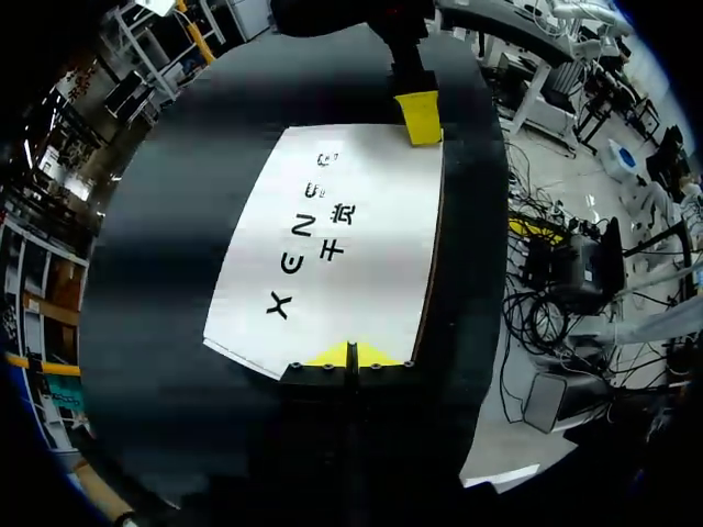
How big is the depth gap between pixel (285, 161) and the box at (342, 243)?
Answer: 3.5 cm
How big is the depth gap between pixel (516, 165) and pixel (355, 326)?
Answer: 92.3 cm
How big is the depth gap between pixel (182, 119) and pixel (294, 367)?
Answer: 21.7 cm
What's the distance to pixel (304, 220) from the camera position?
Answer: 13.5 cm
How far back from the lens is pixel (391, 246)?
Answer: 11.9 cm
Compute the norm of the vector from pixel (355, 326) to the box at (342, 243).
Answer: 4.5 cm
